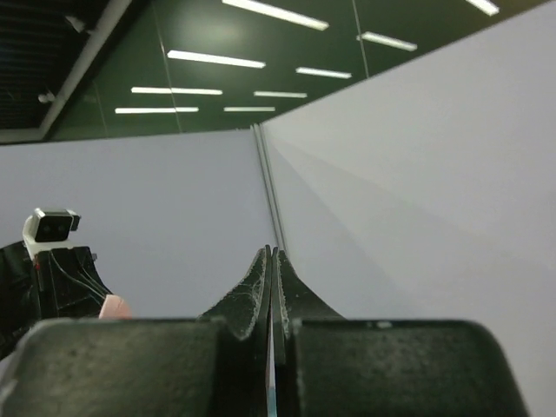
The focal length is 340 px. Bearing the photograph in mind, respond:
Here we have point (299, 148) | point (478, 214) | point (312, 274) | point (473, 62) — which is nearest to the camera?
point (473, 62)

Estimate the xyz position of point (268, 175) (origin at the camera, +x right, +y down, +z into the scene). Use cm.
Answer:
(-2.9, -11.6, 118.2)

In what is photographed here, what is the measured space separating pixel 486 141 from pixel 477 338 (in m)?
0.78

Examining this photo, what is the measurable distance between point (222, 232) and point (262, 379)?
102.3cm

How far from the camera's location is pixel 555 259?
0.65m

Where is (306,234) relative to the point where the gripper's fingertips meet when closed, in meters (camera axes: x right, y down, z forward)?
(0.100, 0.064, 0.977)

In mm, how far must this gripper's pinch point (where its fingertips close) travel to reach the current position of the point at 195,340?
116

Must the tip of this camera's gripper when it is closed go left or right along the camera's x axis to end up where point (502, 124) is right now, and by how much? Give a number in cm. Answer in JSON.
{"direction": "right", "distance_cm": 44.5}

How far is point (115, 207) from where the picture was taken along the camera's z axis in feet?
2.86

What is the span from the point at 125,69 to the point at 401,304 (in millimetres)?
3186

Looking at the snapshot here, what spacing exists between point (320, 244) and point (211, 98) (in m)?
1.97

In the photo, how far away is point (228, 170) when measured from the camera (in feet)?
3.60

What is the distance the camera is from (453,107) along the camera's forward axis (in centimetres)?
71.4

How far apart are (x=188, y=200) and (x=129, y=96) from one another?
268.8cm

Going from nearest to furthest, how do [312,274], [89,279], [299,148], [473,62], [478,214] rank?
1. [89,279]
2. [473,62]
3. [478,214]
4. [299,148]
5. [312,274]

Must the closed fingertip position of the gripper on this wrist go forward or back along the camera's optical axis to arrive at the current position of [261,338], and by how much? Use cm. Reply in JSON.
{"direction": "back", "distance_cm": 8.8}

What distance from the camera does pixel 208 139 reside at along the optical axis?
1055 mm

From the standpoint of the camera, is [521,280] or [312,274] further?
[312,274]

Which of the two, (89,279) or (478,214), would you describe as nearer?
(89,279)

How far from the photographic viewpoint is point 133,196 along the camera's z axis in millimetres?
901

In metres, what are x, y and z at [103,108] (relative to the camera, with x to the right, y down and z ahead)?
(-1.778, -1.043, 3.470)

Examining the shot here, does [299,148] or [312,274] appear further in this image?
[312,274]

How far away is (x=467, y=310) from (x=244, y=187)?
724 millimetres

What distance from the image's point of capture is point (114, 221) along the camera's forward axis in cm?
86.7

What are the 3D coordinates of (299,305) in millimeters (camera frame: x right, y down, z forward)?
(6, 24, 85)

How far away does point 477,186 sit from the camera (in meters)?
0.72

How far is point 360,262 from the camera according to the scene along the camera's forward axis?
39.02 inches
